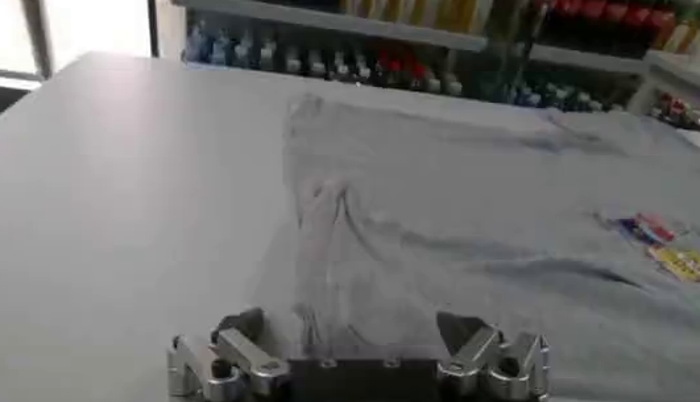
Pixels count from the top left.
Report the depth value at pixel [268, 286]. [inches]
9.8 in.

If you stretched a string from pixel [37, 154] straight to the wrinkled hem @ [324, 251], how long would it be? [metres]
0.229 m.

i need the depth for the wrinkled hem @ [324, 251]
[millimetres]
283 mm.

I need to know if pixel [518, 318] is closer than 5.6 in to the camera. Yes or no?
No.

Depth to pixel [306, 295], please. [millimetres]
248 mm.

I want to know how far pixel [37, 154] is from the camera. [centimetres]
31.1 cm.

